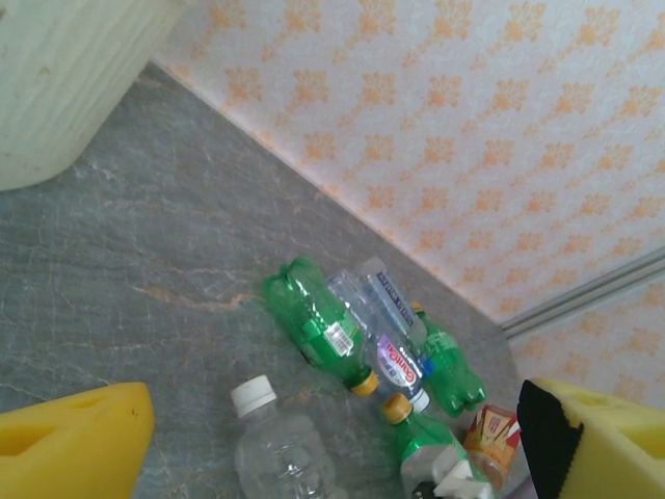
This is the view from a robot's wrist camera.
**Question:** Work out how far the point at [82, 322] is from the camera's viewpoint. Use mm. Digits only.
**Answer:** 287

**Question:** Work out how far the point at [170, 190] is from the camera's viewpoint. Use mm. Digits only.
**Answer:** 414

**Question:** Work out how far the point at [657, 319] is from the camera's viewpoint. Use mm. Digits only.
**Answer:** 751

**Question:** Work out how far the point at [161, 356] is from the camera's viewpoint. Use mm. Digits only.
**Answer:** 314

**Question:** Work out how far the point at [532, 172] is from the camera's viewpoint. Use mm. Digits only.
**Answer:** 671

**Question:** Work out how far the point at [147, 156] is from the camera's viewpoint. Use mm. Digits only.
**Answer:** 415

